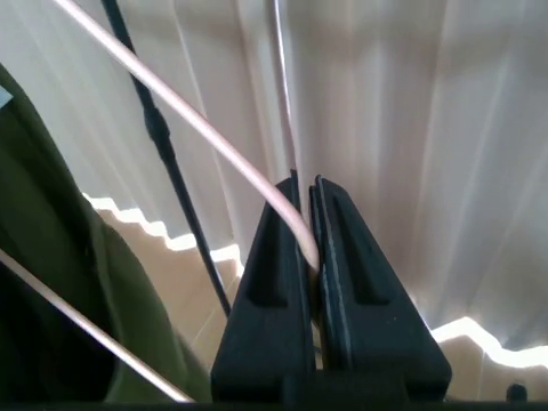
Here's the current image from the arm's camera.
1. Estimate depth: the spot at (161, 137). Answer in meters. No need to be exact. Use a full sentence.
From where the picture was taken, the spot at (161, 137) is about 0.59 m away.
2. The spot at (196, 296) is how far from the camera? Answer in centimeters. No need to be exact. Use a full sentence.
The z-distance from the camera to the spot at (196, 296) is 120 cm.
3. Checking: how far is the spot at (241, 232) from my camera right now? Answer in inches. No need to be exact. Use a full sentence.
Measured from the camera, the spot at (241, 232) is 43 in away.
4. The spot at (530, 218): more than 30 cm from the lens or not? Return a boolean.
True
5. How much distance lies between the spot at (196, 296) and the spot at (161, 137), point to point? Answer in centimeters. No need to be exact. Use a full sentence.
The Euclidean distance from the spot at (196, 296) to the spot at (161, 137) measures 74 cm.
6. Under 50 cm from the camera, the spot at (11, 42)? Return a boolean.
False
